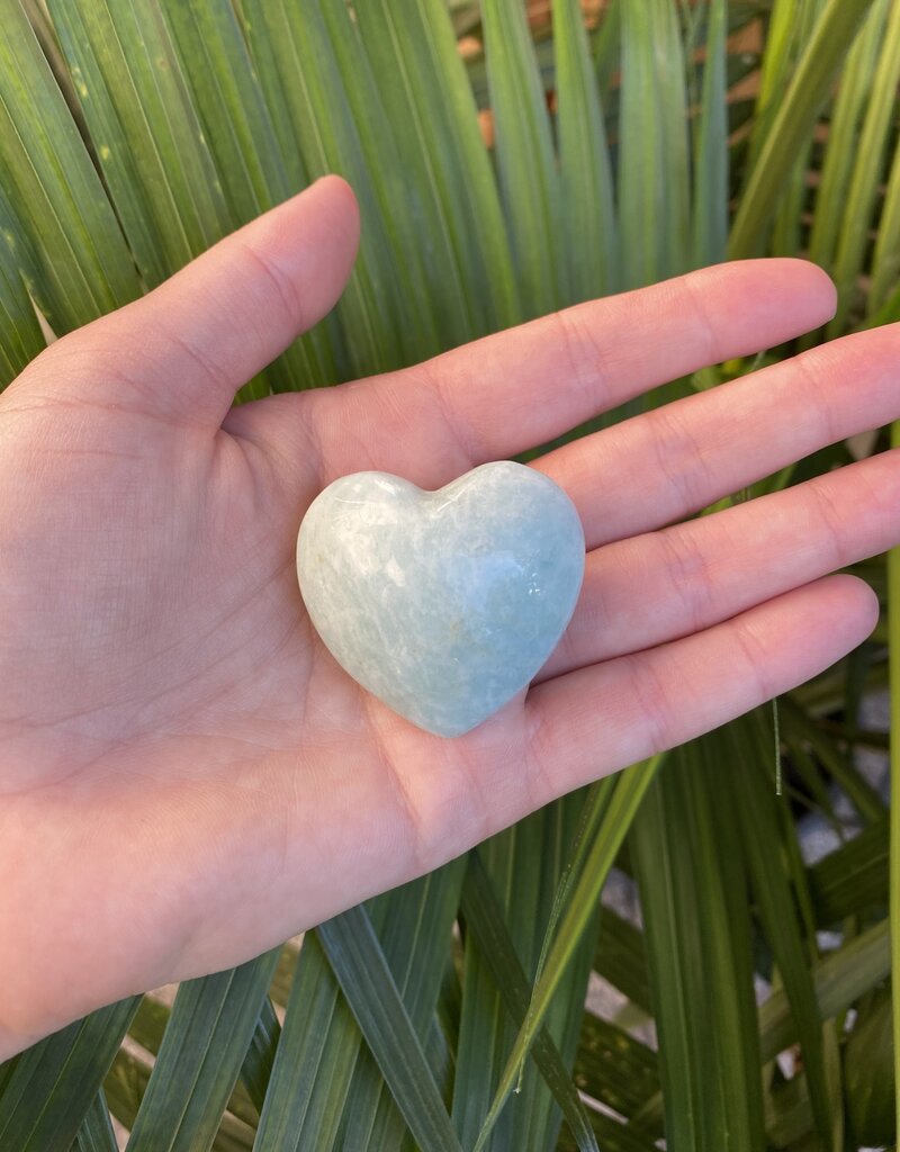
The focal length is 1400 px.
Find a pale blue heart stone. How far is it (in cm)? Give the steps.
Pixel: (442, 587)
Endpoints: (304, 594), (581, 578)
Size in the image = √((581 − 304)² + (594 − 578)²) = 277 px
Physical size ≈ 4.3 cm
Distance = focal length × physical size ÷ size in the image = 1400 × 4.3 ÷ 277 = 21.7 cm
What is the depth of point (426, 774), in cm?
22.5
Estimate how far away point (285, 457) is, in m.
0.241
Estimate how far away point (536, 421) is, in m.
0.248
